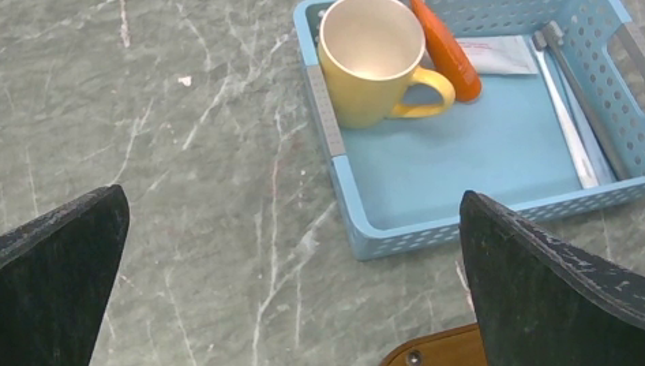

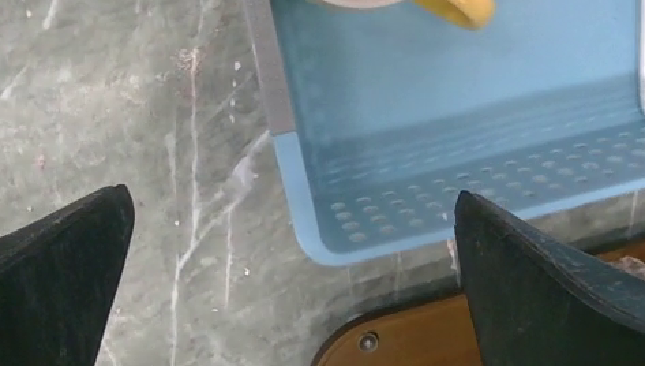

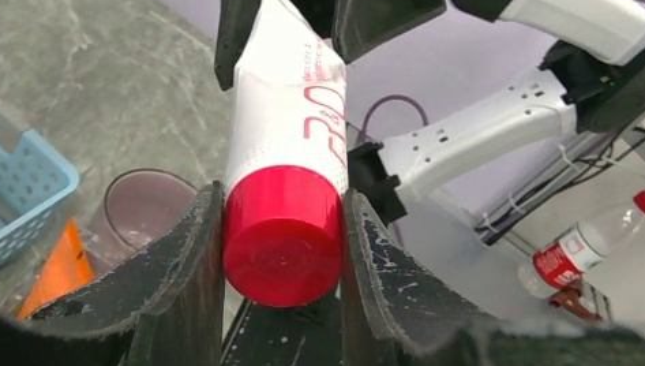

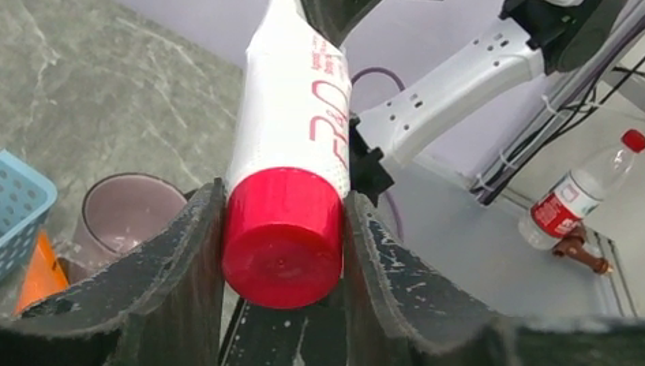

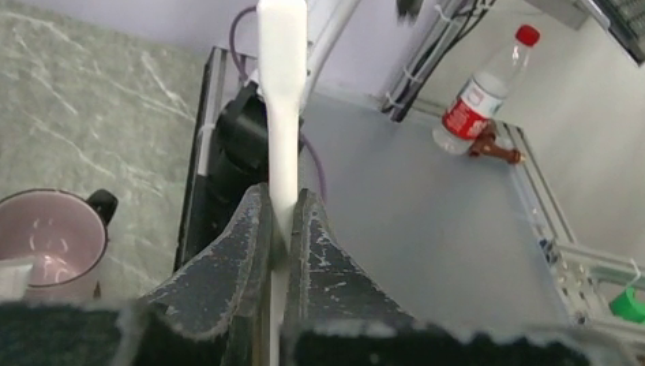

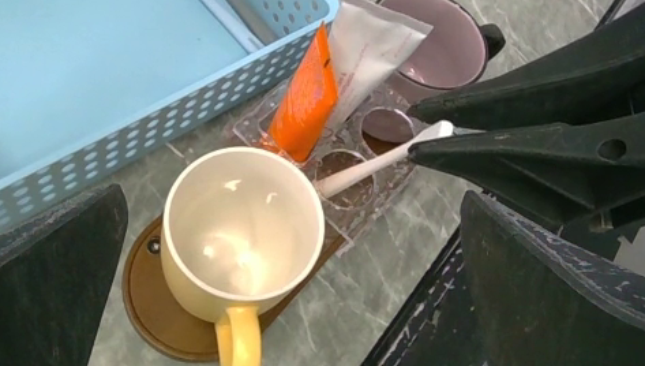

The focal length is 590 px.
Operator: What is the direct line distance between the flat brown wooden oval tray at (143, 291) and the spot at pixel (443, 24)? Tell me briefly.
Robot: Roughly 28 cm.
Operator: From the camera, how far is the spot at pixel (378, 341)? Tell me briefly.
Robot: Looks like 43 cm.
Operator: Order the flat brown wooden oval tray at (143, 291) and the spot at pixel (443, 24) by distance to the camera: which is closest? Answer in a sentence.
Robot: The flat brown wooden oval tray at (143, 291) is closer.
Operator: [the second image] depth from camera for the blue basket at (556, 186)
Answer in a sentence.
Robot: It's about 30 cm away.
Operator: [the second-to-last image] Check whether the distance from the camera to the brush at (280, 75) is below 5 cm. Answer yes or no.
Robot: no
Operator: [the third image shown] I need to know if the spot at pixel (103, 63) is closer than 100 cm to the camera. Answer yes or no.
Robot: yes
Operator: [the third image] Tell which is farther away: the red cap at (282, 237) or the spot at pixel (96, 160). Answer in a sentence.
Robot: I'd go with the spot at pixel (96, 160).
